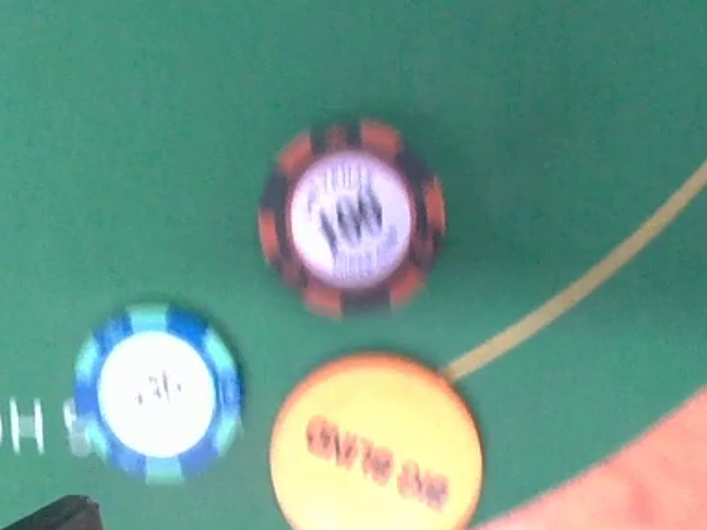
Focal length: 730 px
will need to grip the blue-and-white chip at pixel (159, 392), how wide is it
approx. 4.0 centimetres

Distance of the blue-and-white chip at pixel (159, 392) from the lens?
approx. 16.7 centimetres

